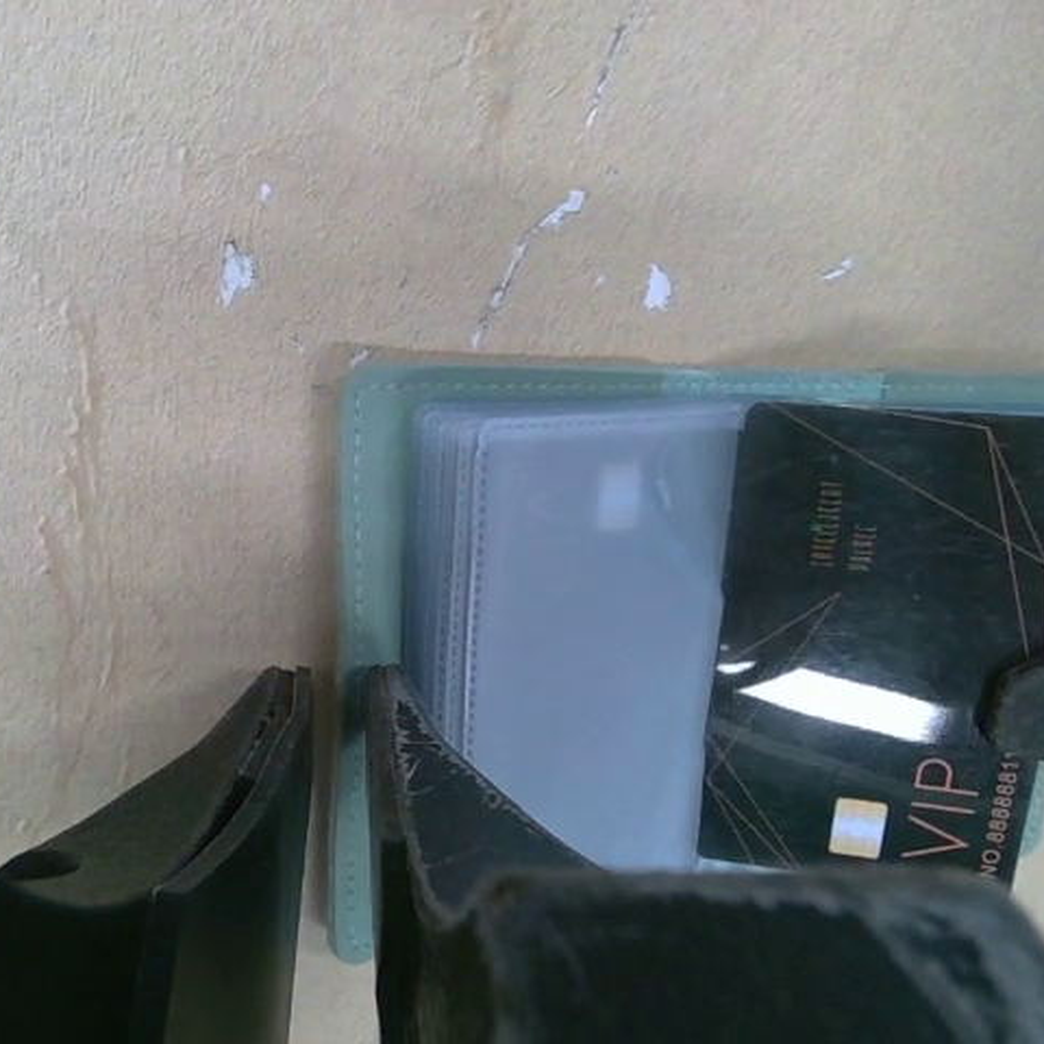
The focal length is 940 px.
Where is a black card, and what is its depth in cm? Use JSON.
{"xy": [905, 560], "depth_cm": 15.2}
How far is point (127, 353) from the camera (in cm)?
13.8
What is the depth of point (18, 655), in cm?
14.3
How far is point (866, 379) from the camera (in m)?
0.170
